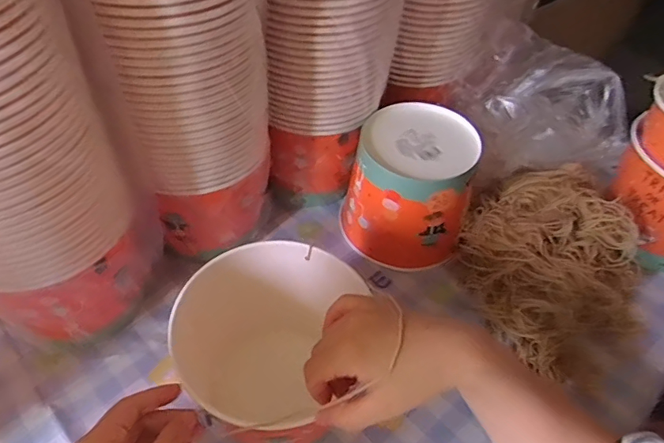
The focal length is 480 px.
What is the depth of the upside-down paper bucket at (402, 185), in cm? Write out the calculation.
Opposite edges: (433, 104), (390, 268)
Physical span ≈ 19.8 cm
Apparent span = √((433 - 390)² + (268 - 104)²) = 170 px
Depth = focal length × physical span / apparent span = 480 × 19.8 / 170 = 55.9 cm
